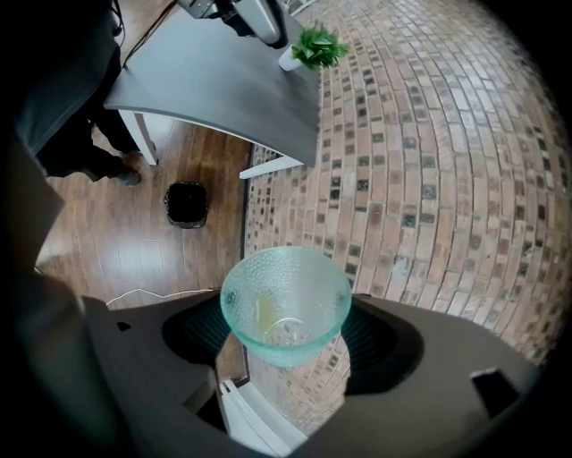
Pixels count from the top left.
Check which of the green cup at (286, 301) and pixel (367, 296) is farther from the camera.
the green cup at (286, 301)
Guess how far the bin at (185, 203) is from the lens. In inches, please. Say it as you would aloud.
thirty-three inches
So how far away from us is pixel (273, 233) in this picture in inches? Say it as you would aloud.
thirty-four inches
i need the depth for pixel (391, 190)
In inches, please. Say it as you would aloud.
sixteen inches
